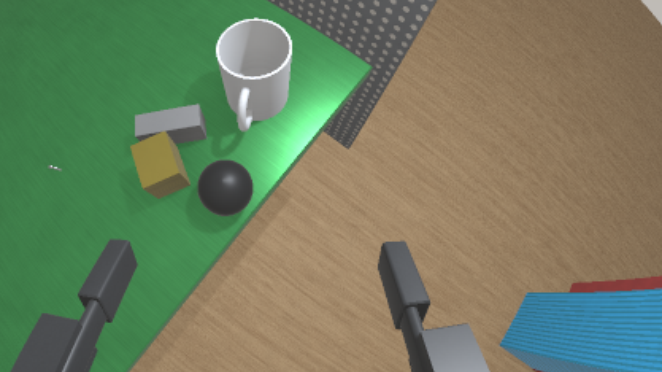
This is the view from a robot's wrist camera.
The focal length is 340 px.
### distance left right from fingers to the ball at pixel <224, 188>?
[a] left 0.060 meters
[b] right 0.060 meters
[a]

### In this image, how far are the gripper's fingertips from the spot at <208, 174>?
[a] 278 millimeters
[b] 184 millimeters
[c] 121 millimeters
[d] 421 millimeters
[a]

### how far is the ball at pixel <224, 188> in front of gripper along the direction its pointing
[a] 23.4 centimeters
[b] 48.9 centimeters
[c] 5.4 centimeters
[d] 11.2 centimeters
[a]

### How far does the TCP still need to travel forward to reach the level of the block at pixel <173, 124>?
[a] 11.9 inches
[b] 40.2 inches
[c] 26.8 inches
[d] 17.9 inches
[a]

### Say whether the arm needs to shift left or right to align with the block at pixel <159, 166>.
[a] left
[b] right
[a]

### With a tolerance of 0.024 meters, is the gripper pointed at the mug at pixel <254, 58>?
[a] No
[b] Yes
[a]

